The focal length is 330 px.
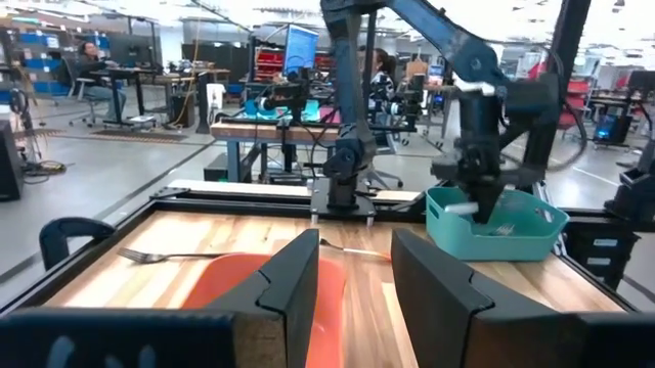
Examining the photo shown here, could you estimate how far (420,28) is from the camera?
508 millimetres

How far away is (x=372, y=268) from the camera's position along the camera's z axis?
1.615 feet

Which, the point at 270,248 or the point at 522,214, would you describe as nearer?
the point at 270,248

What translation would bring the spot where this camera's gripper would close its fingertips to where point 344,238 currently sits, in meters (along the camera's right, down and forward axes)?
(0.016, 0.071, 0.465)

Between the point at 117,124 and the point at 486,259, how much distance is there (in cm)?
590.1

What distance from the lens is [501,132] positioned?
52.3 cm

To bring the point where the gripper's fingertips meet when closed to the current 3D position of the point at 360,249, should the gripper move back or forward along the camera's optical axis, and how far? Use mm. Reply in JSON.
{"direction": "forward", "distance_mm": 425}

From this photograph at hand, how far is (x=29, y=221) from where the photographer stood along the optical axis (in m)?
2.371

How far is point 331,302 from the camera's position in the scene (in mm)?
333

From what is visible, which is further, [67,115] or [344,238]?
[67,115]

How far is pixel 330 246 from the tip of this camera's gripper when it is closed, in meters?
0.441

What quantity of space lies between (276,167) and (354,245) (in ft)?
8.832

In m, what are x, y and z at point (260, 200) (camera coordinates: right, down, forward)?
(-0.143, 0.029, 0.690)

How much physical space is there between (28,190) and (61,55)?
2.892 m

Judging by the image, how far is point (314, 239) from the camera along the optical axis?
0.310 feet

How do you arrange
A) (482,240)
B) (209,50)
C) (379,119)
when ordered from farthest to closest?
(209,50) → (379,119) → (482,240)

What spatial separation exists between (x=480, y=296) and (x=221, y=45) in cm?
548.6

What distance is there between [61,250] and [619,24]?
20.013 ft

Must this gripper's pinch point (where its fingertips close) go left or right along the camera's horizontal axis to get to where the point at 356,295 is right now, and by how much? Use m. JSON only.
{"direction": "right", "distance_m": 0.025}

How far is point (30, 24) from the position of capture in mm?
4519

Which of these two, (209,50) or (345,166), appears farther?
(209,50)

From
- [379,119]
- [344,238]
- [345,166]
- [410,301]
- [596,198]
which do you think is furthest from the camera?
[596,198]

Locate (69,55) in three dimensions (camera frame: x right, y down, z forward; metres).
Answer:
(-3.746, -1.887, 4.715)

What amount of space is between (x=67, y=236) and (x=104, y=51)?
5.676m

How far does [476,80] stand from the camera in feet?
1.581

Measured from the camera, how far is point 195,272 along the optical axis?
0.458 metres

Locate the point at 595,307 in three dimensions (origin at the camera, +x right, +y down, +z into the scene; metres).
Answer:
(0.347, 0.158, 0.429)
